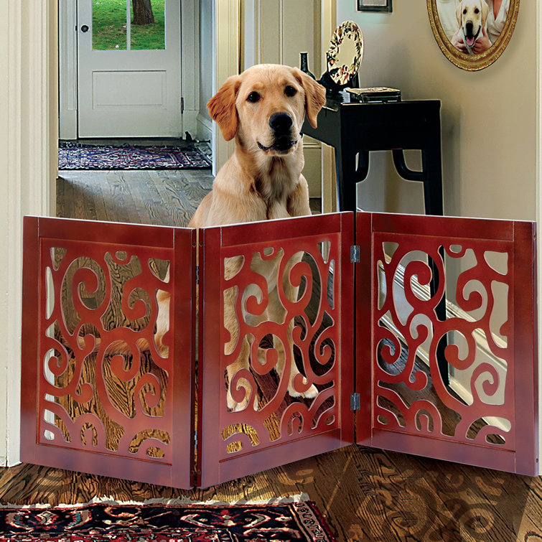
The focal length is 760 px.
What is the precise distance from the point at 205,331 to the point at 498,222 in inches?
28.2

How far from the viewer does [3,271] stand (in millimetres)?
1812

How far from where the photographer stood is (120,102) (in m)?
8.48

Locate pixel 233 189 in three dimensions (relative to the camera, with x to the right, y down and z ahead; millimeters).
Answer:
(-106, -230, 2154)

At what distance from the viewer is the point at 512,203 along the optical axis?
2.06 metres

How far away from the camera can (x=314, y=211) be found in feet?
14.9

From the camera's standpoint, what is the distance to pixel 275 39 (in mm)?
4977

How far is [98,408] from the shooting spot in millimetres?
2131

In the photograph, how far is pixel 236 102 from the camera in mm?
2049

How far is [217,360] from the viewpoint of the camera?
1.71m

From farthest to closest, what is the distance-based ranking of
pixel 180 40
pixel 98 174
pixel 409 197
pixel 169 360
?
pixel 180 40
pixel 98 174
pixel 409 197
pixel 169 360

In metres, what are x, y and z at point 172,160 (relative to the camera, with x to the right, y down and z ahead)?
(-0.91, -1.02, 7.05)

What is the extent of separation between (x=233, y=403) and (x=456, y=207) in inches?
41.4

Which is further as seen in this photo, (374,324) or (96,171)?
(96,171)

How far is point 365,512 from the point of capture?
1647mm

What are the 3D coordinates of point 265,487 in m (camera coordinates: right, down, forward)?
(-0.01, 0.50, 1.75)

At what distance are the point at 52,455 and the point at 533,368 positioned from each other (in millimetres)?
1141

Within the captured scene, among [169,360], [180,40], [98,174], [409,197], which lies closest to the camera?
[169,360]

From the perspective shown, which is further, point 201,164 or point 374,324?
point 201,164

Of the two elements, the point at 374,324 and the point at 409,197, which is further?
the point at 409,197

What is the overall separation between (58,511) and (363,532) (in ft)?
2.12

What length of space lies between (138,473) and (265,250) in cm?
67

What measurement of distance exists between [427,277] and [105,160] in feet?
18.3
